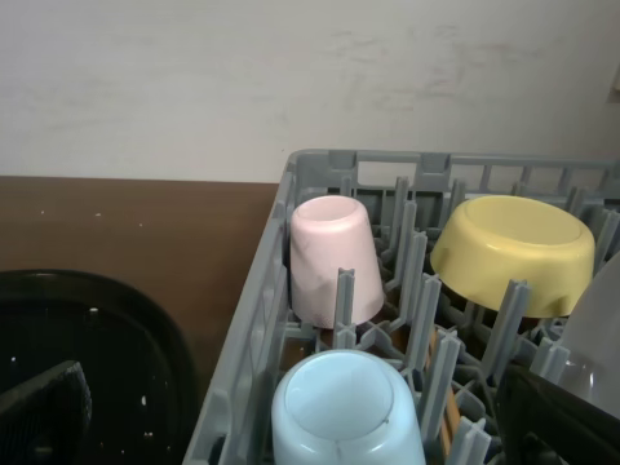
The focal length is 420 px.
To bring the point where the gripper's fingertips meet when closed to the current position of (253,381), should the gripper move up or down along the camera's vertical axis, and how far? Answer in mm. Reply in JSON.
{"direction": "down", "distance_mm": 47}

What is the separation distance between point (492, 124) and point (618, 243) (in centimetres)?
22.6

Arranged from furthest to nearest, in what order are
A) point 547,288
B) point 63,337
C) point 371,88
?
point 371,88 → point 63,337 → point 547,288

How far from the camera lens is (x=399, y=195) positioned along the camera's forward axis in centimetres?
41.8

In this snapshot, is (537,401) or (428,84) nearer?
(537,401)

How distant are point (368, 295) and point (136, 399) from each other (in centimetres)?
18.5

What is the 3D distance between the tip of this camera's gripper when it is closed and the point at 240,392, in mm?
118

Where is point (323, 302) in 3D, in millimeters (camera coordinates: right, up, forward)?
(10, -53, 317)

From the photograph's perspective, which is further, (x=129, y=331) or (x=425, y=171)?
(x=425, y=171)

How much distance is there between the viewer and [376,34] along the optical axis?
1.741 ft

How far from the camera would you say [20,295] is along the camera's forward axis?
38.1 centimetres

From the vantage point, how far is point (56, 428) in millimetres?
81

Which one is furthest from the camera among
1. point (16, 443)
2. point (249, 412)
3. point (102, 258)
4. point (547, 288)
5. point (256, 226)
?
point (256, 226)

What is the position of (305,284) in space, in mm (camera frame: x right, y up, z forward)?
(-4, -40, 319)

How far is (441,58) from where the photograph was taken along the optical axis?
0.54 metres

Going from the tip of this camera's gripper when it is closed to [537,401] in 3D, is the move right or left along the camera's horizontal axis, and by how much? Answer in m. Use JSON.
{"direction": "right", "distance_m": 0.049}

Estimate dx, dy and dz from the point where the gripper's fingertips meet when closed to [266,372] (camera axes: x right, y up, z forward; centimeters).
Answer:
(-2.2, -5.3, 16.7)

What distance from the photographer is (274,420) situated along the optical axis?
0.17 m

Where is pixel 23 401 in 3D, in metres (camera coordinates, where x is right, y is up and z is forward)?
(-0.051, -0.030, 0.071)

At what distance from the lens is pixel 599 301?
256 millimetres

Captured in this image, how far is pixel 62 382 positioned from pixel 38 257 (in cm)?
44.6

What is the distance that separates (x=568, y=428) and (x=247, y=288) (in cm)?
18.9

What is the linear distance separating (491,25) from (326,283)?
0.41 m

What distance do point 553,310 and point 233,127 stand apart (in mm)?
457

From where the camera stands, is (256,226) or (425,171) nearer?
(425,171)

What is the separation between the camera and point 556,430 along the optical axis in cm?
7.7

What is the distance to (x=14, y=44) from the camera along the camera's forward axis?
555mm
